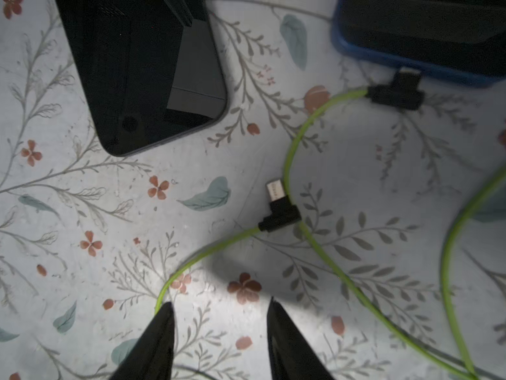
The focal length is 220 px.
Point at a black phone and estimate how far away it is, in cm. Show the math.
Position in the image: (143, 47)
Endpoints: (80, 80), (214, 41)
Size in the image = √((214 − 80)² + (80 − 41)²) = 140 px
Physical size ≈ 7.1 cm
Depth = focal length × physical size / size in the image = 220 × 7.1 / 140 = 11.2 cm
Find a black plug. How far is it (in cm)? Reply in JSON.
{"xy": [399, 94], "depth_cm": 8.9}
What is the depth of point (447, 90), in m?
0.091
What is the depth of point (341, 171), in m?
0.101
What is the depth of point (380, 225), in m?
0.100
